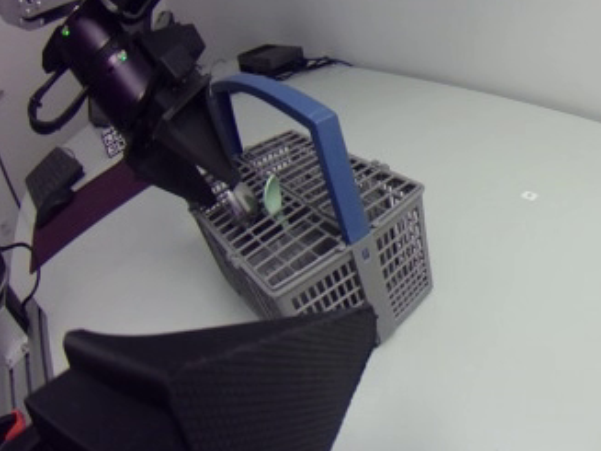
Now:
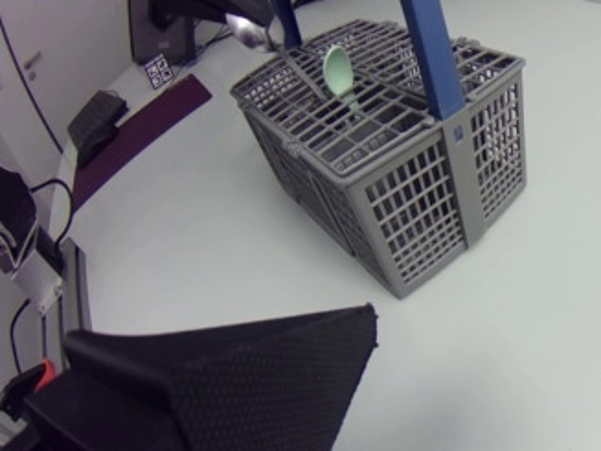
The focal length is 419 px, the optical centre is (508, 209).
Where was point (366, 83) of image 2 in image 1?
[295, 205]
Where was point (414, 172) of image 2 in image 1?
[331, 285]
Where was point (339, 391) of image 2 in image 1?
on the gripper
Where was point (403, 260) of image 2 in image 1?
hidden
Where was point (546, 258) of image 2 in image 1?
[448, 351]
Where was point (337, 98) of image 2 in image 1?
[271, 217]
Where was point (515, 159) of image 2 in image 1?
[421, 266]
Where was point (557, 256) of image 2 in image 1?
[457, 349]
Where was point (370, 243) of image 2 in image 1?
hidden
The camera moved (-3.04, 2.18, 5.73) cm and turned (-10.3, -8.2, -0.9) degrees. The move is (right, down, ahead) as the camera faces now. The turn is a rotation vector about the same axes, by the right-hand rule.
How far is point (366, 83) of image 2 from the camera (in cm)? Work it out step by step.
In image 1: (295, 205)
Lens distortion: too large to triangulate
Depth ≈ 26.3 cm
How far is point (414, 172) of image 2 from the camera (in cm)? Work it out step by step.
In image 1: (331, 285)
Lens distortion: too large to triangulate
Depth ≈ 23.1 cm
